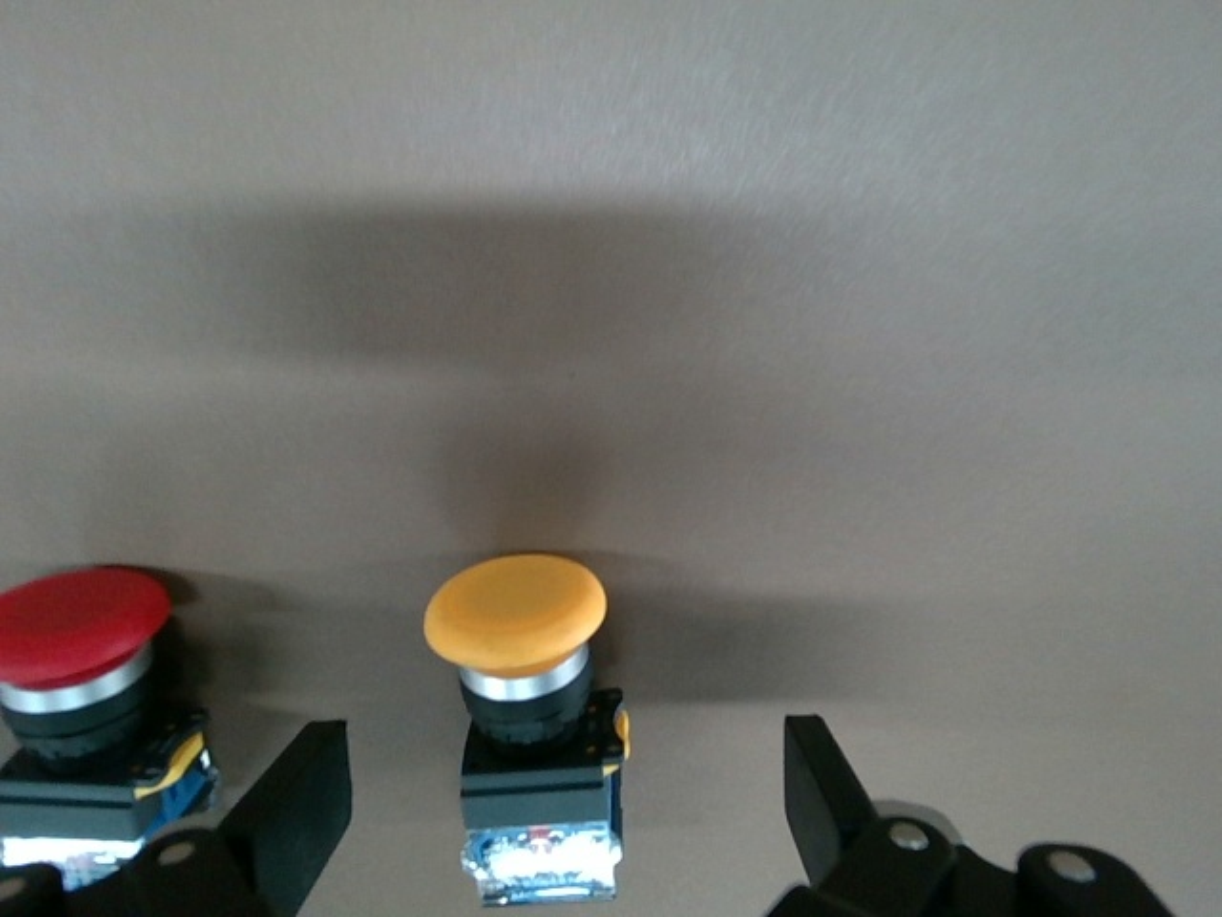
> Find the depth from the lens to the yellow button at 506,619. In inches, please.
6.2 inches.
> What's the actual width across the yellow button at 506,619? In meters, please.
0.039 meters.
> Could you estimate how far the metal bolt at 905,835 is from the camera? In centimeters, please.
10.2 centimeters.
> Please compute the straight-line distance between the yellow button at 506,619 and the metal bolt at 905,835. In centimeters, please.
8.7 centimeters.
